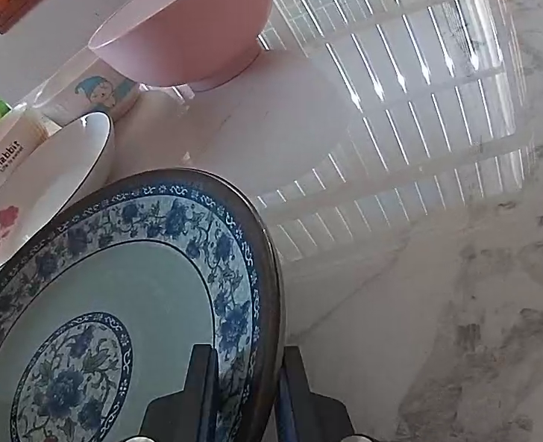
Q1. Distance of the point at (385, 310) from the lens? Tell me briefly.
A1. 15.0 cm from the camera.

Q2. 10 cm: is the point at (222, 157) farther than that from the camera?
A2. Yes

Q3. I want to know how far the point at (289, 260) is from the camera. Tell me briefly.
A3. I'd say 18.7 cm.

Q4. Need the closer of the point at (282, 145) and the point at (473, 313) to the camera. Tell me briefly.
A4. the point at (473, 313)

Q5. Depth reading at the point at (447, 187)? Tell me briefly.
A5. Looks like 17.6 cm.

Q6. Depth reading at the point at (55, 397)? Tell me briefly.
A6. Estimated at 16.7 cm.

